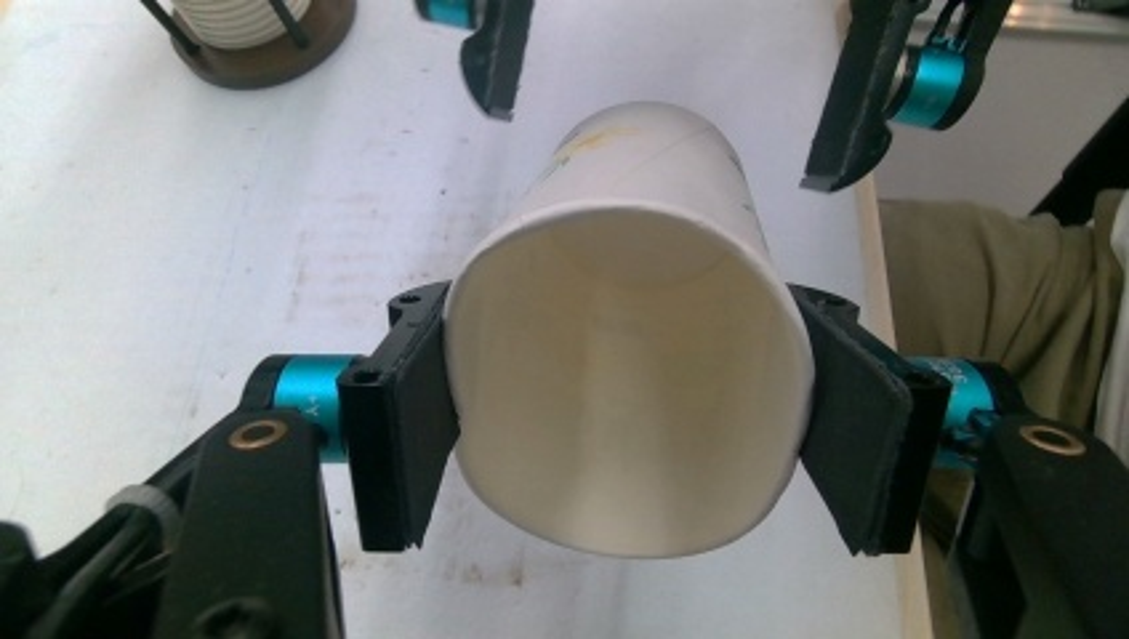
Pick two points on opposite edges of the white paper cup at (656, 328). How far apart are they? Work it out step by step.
Physical span ≈ 5.4 cm
Edges: (449, 354), (797, 312)
Span in the image = √((797 - 449)² + (354 - 312)²) = 351 px
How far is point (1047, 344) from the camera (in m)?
0.311
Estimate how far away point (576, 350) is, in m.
0.136
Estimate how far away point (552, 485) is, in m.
0.107
